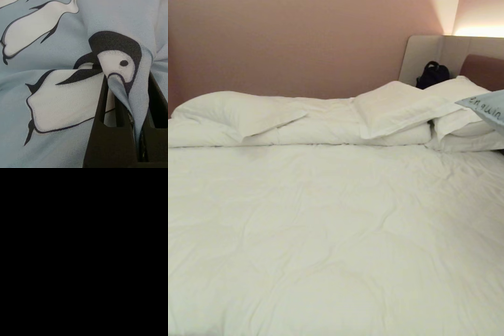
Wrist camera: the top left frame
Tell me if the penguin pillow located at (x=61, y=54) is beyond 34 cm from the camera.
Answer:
no
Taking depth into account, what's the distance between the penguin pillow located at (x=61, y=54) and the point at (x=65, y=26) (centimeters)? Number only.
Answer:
3.0
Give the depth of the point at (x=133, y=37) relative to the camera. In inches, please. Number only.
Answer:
4.6
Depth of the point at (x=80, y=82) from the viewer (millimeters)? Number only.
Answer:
134
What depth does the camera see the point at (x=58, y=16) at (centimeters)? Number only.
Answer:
18.8
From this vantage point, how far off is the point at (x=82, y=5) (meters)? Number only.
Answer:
0.162
